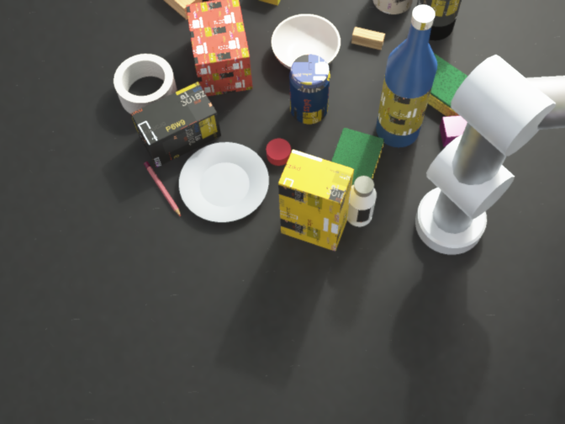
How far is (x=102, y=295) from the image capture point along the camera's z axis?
1173 millimetres

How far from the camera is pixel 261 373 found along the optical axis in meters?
1.115

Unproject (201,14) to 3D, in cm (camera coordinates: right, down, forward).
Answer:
(-14.1, -34.2, 128.6)

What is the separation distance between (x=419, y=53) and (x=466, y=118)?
205 millimetres

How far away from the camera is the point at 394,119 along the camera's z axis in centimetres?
120.0

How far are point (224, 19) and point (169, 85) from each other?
0.148 metres

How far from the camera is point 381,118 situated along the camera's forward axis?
1234mm

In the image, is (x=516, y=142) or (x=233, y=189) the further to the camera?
(x=233, y=189)

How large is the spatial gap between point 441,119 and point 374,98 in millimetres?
128

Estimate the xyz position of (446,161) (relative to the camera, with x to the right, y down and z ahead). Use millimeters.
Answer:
(230, -70, 1034)

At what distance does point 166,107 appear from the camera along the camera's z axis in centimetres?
123.0

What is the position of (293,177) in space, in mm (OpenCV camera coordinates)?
(15, -49, 1053)

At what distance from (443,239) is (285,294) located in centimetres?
26.3

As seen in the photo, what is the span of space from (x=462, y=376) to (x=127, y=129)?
697 mm

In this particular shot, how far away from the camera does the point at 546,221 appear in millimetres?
1210

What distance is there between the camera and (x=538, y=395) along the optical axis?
1.091 m

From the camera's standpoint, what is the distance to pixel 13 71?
4.465 ft

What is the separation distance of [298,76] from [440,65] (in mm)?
277

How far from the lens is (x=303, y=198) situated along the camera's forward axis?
1064mm
